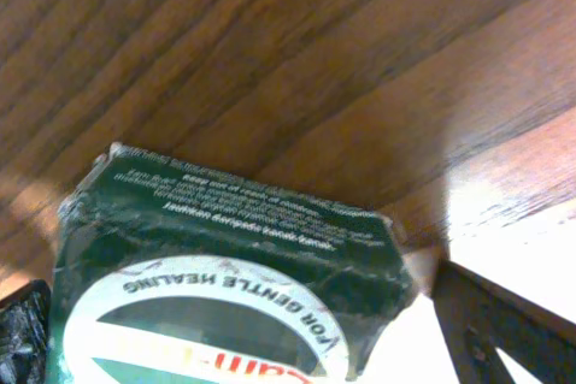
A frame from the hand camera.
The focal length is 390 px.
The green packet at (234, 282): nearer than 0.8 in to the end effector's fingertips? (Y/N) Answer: N.
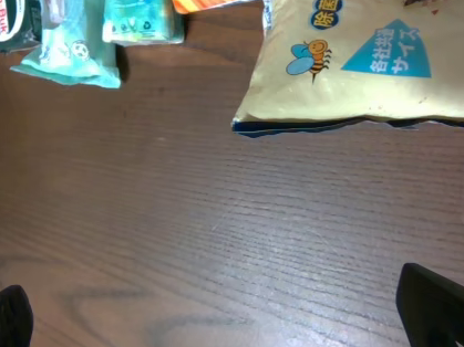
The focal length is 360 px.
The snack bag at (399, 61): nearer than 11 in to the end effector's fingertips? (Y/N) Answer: Y.
